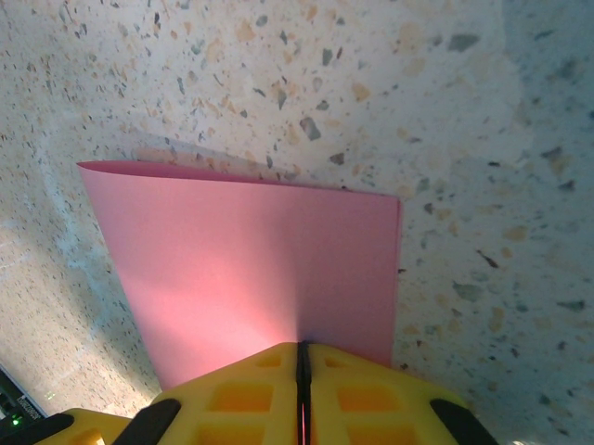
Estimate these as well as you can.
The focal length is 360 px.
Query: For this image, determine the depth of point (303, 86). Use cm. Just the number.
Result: 6.5
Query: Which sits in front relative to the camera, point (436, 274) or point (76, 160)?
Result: point (436, 274)
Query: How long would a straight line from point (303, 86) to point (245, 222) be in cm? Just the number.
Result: 3.3
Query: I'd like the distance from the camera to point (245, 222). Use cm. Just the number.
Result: 8.4
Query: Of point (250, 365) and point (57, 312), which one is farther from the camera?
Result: point (57, 312)
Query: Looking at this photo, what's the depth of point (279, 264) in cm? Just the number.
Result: 8.4
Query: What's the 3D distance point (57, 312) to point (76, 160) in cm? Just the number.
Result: 13.1
